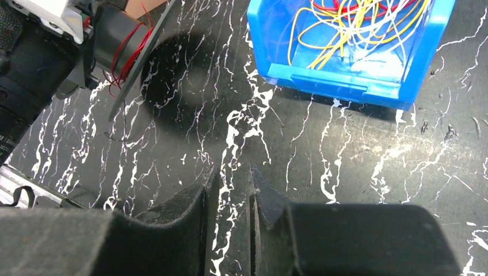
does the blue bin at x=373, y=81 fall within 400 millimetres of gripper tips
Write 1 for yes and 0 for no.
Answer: 1
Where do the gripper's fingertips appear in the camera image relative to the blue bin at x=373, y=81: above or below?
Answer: below
